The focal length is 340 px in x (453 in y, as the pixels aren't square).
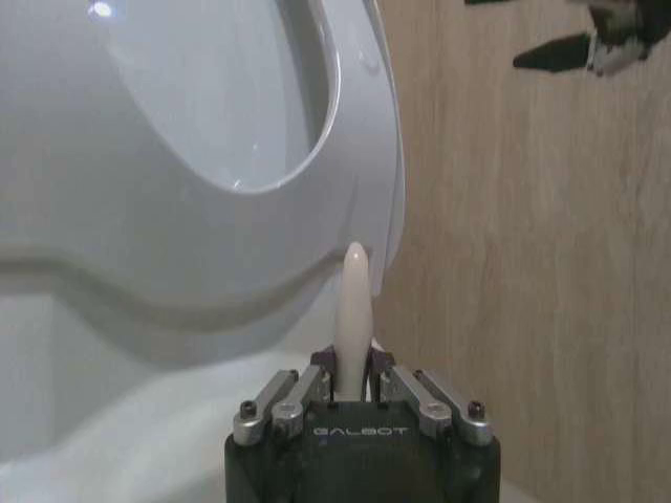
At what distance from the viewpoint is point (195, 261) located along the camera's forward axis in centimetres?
25.2

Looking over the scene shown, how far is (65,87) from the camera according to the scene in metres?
0.181

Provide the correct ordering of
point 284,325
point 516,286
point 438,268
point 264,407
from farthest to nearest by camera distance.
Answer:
1. point 438,268
2. point 516,286
3. point 284,325
4. point 264,407

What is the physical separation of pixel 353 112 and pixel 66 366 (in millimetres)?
271

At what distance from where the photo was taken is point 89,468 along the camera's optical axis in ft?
0.648

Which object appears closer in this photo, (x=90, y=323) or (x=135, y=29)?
(x=90, y=323)

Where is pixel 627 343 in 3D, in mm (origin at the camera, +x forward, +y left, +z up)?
(479, -413, -96)

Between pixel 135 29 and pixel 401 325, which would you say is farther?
pixel 401 325

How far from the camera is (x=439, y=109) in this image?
2.317 feet

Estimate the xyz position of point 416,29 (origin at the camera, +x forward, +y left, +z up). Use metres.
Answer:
(0.750, -0.175, 0.371)

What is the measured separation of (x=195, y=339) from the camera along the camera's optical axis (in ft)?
0.896

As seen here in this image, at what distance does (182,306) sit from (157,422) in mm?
63

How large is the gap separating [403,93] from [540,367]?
0.506 m

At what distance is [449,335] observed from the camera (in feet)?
2.255

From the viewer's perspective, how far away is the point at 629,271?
1.563 feet

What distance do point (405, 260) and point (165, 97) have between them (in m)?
0.590

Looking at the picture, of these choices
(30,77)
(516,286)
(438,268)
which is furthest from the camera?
(438,268)

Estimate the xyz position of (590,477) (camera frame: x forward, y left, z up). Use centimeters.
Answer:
(51.0, -38.5, -25.5)

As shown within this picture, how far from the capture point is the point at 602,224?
1.640ft

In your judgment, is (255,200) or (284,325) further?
(284,325)

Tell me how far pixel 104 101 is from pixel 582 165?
1.988 feet

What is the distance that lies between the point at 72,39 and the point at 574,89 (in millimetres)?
626

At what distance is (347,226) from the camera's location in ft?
1.156
